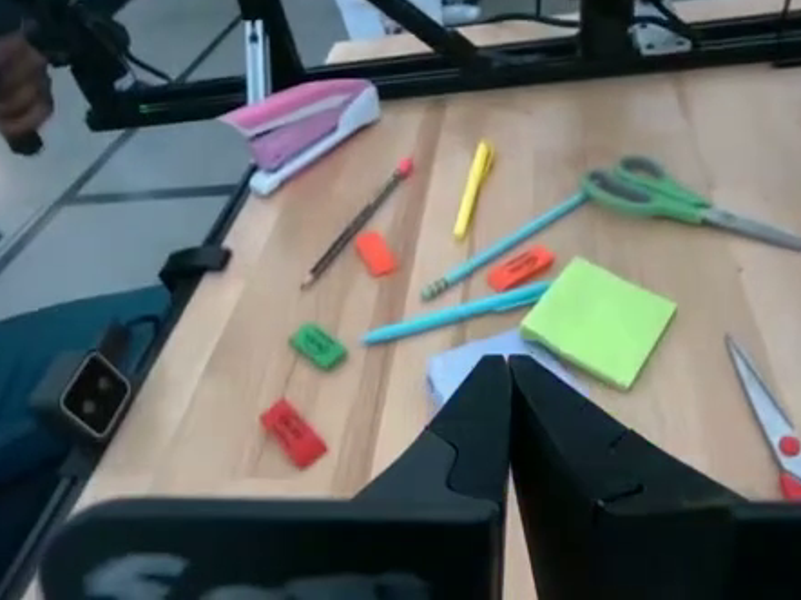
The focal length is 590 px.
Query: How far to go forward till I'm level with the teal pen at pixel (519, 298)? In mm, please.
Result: 282
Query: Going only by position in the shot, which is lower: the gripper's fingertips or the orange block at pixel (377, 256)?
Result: the gripper's fingertips
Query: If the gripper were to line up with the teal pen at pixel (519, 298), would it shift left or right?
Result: right
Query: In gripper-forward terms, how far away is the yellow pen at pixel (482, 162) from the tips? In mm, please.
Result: 437
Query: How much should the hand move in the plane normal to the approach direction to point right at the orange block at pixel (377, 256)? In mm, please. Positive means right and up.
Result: (-66, -93)
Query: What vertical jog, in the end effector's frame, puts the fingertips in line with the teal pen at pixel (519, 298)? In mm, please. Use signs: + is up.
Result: -102
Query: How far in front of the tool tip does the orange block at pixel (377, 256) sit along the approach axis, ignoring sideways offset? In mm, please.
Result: 346
